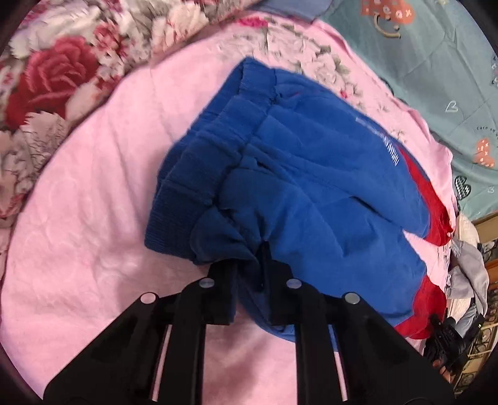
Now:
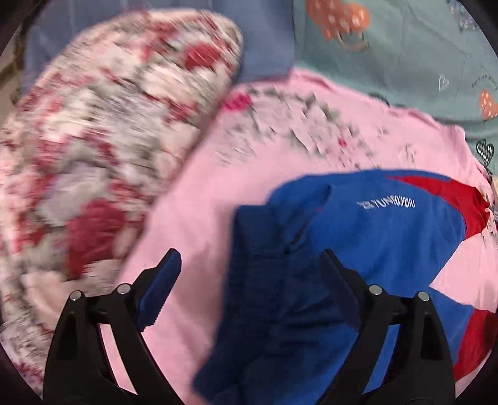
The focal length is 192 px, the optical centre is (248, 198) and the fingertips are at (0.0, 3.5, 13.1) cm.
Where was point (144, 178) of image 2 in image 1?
[138, 36]
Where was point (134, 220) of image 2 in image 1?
[104, 80]
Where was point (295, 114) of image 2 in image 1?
[307, 52]
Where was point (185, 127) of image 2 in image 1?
[198, 13]
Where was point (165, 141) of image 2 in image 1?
[174, 13]
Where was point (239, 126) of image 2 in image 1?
[249, 37]
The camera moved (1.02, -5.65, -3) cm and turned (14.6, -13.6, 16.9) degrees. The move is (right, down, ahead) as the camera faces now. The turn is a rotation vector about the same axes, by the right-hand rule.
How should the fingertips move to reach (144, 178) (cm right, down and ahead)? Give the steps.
In image 1: (138, 36)
Lens distortion: too large to triangulate
Estimated depth ≈ 17.8 cm
Right of the camera ≈ -10.8 cm
Down from the camera ≈ -2.0 cm
Offset = (right, down, depth) − fingertips = (-10.8, -2.0, 17.8) − (0.0, 3.5, 13.1) = (-10.8, -5.5, 4.7) cm
Between the fingers? no
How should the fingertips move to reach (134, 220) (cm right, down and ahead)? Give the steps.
In image 1: (104, 80)
Lens distortion: too large to triangulate
Estimated depth ≈ 17.9 cm
Right of the camera ≈ -12.3 cm
Down from the camera ≈ 2.4 cm
Offset = (right, down, depth) − fingertips = (-12.3, 2.4, 17.9) − (0.0, 3.5, 13.1) = (-12.3, -1.1, 4.8) cm
Between the fingers? no
